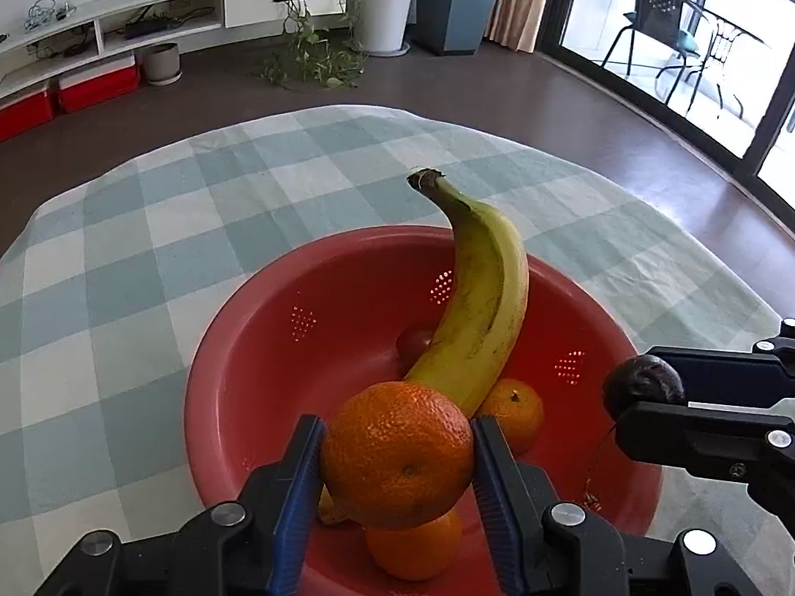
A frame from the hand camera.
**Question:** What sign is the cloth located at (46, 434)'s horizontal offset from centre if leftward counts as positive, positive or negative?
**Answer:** positive

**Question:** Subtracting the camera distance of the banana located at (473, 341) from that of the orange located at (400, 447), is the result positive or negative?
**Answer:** negative

